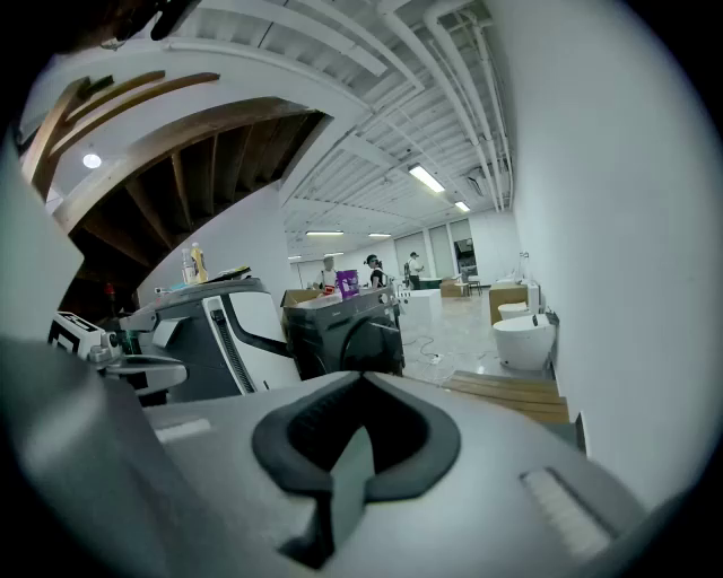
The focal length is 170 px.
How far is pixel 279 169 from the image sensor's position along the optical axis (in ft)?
5.939

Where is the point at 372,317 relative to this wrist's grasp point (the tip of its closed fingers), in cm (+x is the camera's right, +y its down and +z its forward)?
(5.8, 11.9, 92.6)

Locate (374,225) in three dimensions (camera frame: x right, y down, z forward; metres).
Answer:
(0.312, -1.896, 4.818)

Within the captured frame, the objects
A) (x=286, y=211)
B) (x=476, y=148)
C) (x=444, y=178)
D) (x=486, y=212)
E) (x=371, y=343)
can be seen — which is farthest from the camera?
(x=486, y=212)

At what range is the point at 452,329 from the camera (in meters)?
2.805

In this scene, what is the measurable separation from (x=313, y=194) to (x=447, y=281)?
4.231 meters

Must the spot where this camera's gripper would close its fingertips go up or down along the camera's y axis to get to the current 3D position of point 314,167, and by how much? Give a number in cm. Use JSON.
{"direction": "up", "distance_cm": 151.2}

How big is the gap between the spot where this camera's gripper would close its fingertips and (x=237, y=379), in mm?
757

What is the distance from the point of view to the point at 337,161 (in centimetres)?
202.7

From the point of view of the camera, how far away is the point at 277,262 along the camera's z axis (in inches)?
79.72

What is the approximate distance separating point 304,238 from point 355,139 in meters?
3.421

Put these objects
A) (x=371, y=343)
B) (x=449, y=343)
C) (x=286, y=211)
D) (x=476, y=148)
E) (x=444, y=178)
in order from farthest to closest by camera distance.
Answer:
1. (x=286, y=211)
2. (x=444, y=178)
3. (x=449, y=343)
4. (x=476, y=148)
5. (x=371, y=343)

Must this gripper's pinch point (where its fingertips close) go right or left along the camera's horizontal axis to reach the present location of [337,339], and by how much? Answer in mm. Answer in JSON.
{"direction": "left", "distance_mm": 131}

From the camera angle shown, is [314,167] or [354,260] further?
[354,260]

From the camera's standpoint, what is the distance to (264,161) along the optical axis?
140.9 cm

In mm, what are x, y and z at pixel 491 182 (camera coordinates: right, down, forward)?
(2241, -1884, 2279)

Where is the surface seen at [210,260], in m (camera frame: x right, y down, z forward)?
(-1.599, -0.310, 1.419)

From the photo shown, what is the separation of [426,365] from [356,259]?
13.191 feet

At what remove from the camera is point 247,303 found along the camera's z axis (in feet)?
2.229

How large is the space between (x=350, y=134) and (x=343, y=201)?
2112 millimetres

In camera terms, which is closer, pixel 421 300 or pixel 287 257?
pixel 287 257

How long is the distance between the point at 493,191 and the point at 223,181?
423.7 cm

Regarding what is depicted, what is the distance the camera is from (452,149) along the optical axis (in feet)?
6.249

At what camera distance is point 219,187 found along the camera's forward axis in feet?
4.045

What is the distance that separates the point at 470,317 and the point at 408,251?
283.5cm

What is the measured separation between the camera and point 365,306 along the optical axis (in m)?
1.005
